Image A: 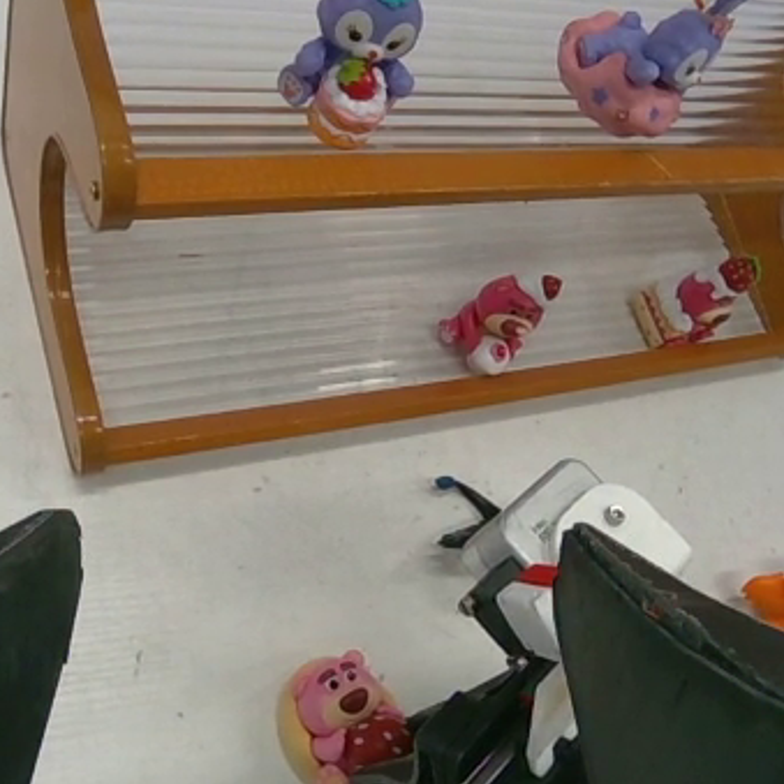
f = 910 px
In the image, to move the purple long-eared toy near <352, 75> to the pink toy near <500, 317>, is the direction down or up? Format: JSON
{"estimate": "down"}
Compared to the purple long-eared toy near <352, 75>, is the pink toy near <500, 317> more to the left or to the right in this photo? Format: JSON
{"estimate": "right"}
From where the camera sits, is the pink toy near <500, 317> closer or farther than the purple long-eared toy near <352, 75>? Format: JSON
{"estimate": "farther"}
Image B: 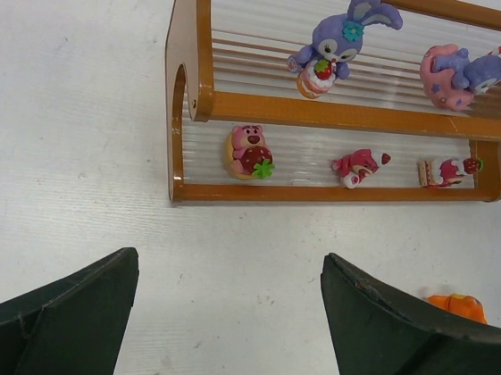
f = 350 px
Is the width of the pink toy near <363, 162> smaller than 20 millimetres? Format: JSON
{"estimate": false}
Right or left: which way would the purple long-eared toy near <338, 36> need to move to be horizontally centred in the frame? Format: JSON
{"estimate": "left"}
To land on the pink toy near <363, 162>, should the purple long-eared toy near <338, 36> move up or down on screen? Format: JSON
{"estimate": "down"}
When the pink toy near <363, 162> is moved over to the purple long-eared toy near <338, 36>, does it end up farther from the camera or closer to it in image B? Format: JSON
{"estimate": "closer"}
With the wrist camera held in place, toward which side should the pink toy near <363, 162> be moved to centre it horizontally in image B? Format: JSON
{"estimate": "left"}
